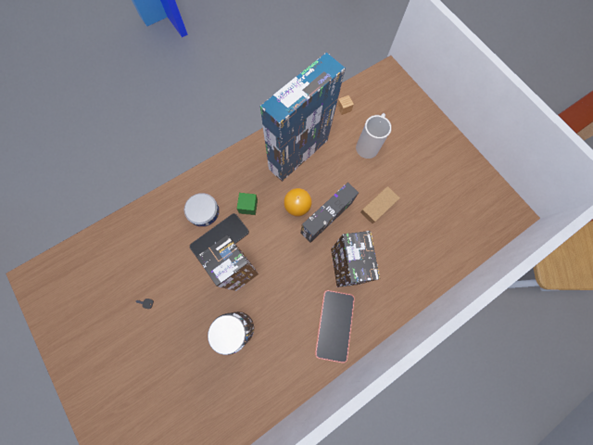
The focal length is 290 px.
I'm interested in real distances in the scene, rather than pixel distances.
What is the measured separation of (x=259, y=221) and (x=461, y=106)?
655 millimetres

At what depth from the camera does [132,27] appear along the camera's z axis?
203.5 centimetres

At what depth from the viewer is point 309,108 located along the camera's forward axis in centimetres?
61.0

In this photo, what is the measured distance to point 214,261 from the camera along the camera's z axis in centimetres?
54.4

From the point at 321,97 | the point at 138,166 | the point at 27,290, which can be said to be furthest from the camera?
the point at 138,166

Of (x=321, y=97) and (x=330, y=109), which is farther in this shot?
(x=330, y=109)

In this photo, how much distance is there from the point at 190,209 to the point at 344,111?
20.57 inches

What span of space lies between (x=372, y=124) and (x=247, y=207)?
0.402 metres

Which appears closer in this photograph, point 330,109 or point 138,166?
point 330,109

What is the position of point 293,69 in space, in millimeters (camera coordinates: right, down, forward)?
(-22, -1026, 1979)

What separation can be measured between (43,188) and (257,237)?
1.668 metres

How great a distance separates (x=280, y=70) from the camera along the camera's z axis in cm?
197.4

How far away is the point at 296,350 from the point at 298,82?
598 mm

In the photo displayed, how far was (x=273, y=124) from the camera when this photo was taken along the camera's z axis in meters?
0.580

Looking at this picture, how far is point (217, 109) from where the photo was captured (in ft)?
6.168

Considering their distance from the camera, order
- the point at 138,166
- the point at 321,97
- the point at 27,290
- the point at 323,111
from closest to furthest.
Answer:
the point at 321,97, the point at 323,111, the point at 27,290, the point at 138,166

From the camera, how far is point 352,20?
2.108 m

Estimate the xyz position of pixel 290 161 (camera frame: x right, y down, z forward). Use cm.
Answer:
(-1.5, -15.6, 75.5)

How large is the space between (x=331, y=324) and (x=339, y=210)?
0.908ft

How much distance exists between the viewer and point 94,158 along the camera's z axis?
176.7 cm

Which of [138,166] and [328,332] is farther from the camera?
[138,166]

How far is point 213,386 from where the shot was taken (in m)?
0.682

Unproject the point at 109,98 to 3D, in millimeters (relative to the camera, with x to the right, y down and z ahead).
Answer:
(-1193, -790, 1879)
